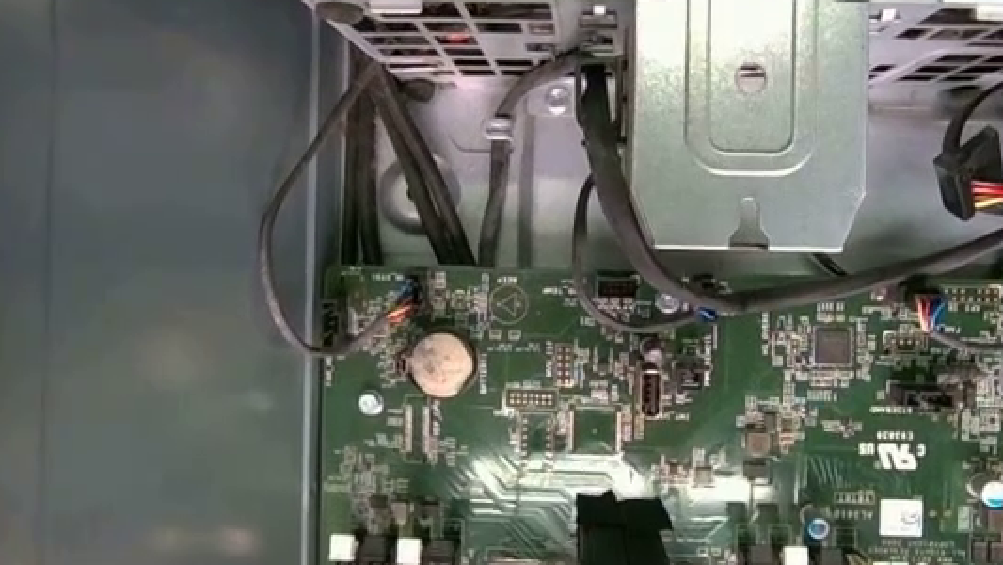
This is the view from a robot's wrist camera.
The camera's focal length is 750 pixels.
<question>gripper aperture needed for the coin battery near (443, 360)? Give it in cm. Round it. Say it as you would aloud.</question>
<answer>two centimetres</answer>
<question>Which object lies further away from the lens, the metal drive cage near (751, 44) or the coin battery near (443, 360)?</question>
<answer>the coin battery</answer>
